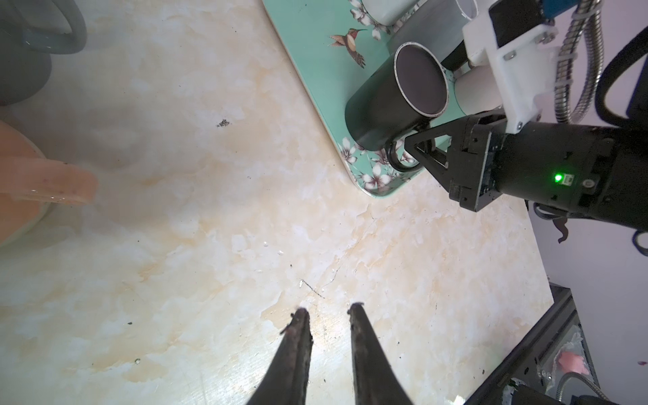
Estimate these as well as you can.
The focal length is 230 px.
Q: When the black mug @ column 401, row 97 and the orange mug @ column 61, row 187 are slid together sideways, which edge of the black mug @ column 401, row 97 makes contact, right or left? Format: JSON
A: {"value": "left"}
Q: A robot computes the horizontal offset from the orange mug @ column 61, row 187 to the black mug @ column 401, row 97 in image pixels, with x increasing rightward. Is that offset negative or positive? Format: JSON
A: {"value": "positive"}
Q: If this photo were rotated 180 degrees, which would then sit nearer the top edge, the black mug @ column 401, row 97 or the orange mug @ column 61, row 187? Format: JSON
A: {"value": "the orange mug"}
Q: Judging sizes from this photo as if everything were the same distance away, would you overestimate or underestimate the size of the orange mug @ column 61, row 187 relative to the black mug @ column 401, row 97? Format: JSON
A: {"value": "overestimate"}
